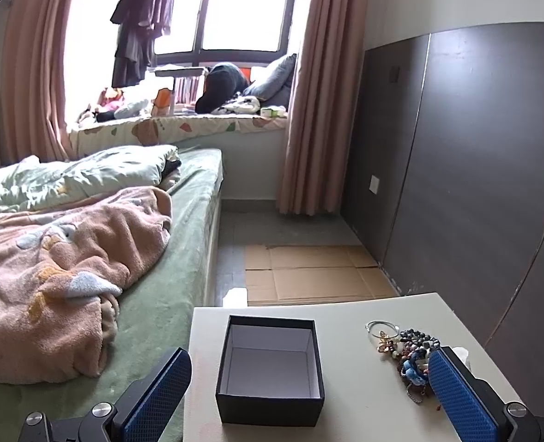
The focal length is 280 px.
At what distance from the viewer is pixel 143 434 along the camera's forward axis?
62 mm

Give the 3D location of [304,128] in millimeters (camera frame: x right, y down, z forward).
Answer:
(175, -543, 1588)

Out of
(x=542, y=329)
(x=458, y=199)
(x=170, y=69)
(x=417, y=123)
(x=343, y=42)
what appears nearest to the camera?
(x=542, y=329)

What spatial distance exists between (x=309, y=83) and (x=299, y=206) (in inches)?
29.79

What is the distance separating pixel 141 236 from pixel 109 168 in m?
0.46

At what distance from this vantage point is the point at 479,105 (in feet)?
2.26

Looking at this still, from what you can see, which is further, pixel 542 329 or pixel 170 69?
pixel 170 69

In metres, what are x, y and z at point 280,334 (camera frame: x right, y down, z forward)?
(0.009, 0.138, 0.327)

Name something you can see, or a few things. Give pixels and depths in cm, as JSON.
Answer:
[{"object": "jewelry", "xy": [403, 351], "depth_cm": 31.8}]

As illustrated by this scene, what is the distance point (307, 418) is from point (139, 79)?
2417mm

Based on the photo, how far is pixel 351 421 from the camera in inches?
9.57

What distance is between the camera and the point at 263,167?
1.81 m

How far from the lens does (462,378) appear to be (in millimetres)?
69

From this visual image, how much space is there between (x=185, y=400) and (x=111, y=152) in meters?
0.97

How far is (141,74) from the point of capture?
1883 millimetres

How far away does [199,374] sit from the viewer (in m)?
0.30

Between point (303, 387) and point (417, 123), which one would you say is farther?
point (417, 123)

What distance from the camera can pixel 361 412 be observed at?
0.25 m
